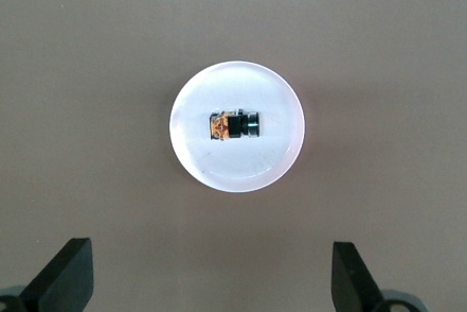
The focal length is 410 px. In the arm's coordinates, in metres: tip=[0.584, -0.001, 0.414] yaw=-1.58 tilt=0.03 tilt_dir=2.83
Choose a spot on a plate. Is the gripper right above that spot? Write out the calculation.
Plate: at (234, 165)
Spot straight below the gripper: (235, 102)
Offset right in the picture ~ -0.002 m
Offset up in the picture ~ -0.091 m
Picture right, in the arm's axes = (cos(yaw), sin(yaw)) = (cos(-1.58), sin(-1.58)) = (-0.009, -1.000)
Picture up, in the arm's axes = (-sin(yaw), cos(yaw)) = (1.000, -0.009)
Move = offset right * picture right + offset up * picture up = -0.002 * (-0.009, -1.000) + (-0.091) * (1.000, -0.009) = (-0.091, 0.003) m
Target = tip + move = (0.584, -0.001) + (-0.091, 0.003) = (0.493, 0.002) m
Length of the move = sqrt((-0.091)**2 + 0.003**2) = 0.091 m
Lined up (within 0.02 m)? 0.091 >= 0.02, so no
